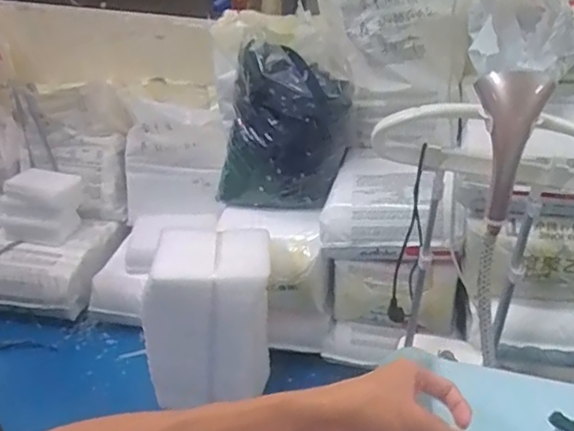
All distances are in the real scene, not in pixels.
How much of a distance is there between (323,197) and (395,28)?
504mm

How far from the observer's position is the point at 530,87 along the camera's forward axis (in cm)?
95.4

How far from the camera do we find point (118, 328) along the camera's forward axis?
71.41 inches

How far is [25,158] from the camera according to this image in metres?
2.09

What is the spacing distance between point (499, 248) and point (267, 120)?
65.1cm

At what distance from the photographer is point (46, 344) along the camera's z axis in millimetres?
1756

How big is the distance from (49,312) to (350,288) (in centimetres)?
96.2

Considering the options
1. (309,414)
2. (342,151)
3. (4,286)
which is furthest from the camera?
(4,286)

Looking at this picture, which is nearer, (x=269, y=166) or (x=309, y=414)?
(x=309, y=414)

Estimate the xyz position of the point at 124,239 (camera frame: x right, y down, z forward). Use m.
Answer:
(-0.549, 0.082, 1.953)

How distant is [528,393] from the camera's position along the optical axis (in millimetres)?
639

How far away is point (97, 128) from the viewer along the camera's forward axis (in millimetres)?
1955

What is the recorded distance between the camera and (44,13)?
194.7 cm

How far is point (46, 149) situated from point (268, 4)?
0.94 metres

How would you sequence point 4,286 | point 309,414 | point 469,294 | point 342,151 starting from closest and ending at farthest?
point 309,414 → point 469,294 → point 342,151 → point 4,286

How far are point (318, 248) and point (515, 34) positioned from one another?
0.71 m

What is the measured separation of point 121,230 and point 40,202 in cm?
27.9

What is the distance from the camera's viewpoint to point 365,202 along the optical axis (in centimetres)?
150.2

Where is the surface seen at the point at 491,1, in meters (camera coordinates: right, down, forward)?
(0.482, -0.504, 1.348)

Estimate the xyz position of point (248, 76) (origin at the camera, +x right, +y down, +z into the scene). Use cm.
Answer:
(-10.4, -37.7, 155.9)

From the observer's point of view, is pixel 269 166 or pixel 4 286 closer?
pixel 269 166

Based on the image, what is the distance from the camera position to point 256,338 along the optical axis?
1.48m
